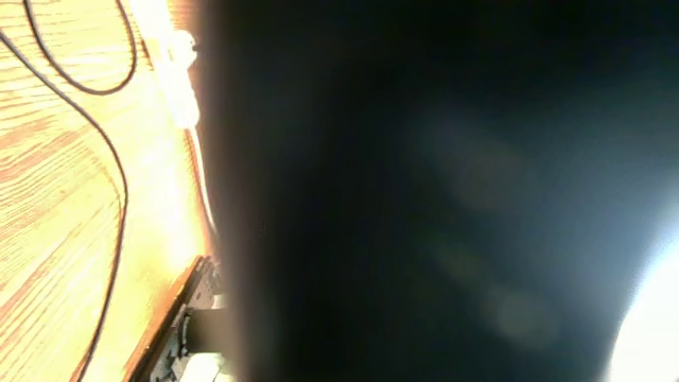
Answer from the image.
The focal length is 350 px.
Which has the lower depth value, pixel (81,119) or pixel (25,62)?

Pixel (25,62).

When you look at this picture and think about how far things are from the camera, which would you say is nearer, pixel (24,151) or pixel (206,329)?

Pixel (24,151).

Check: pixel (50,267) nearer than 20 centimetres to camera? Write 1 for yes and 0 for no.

0

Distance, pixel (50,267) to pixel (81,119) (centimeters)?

Roughly 15.9 centimetres.

